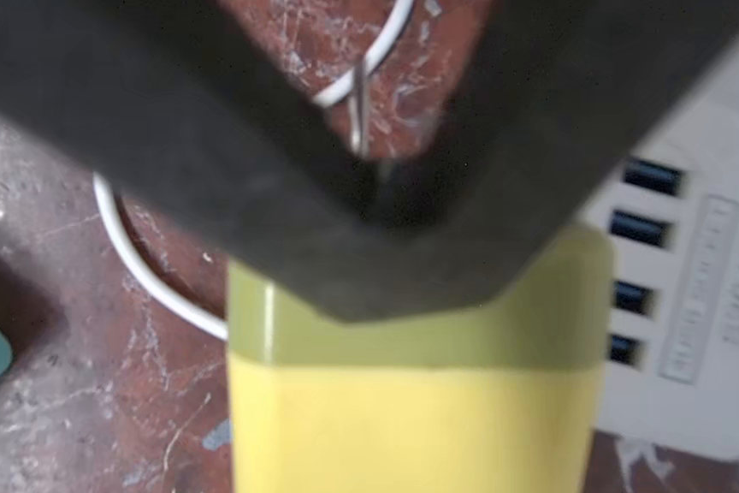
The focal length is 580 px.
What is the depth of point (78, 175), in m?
0.133
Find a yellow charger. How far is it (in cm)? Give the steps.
Pixel: (410, 430)
Edges: (232, 425), (591, 422)
Span in pixels = sqrt((591 - 232)**2 + (425 - 422)**2) = 359 px
Physical span ~ 3.8 cm
Depth = focal length * physical span / span in pixels = 580 * 3.8 / 359 = 6.1 cm
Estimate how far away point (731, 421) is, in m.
0.111
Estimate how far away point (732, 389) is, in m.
0.111
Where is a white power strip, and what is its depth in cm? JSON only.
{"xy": [718, 203], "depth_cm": 10.9}
